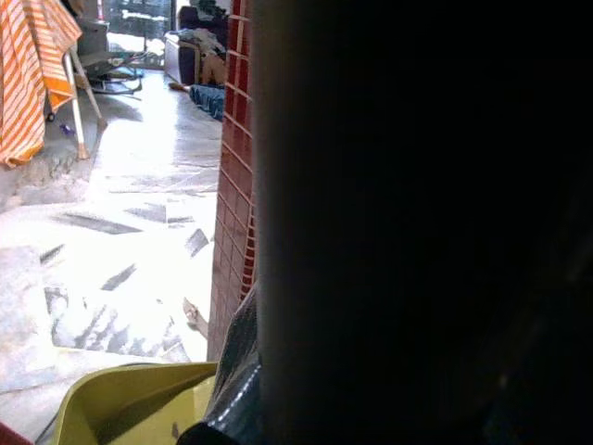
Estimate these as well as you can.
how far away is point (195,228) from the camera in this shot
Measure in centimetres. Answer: 156.2 cm
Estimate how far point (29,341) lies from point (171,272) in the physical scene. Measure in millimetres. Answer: 440 mm
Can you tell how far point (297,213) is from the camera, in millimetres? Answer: 65 mm
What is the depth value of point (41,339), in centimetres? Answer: 100.1 cm
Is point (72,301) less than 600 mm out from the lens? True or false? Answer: False
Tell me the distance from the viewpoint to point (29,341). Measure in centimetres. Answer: 99.3 cm
